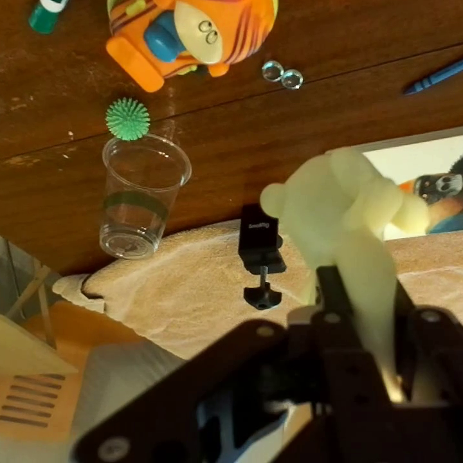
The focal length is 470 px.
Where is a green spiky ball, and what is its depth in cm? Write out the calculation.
Location: (127, 118)
Opposite edges: (105, 119), (150, 119)
Size in the image = 150 - 105 = 45 px
True size ≈ 4.0 cm
Depth = focal length · true size / size in the image = 470 · 4.0 / 45 = 41.8 cm
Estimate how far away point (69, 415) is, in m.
1.881
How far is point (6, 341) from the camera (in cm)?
130.9
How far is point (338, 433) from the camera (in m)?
0.078
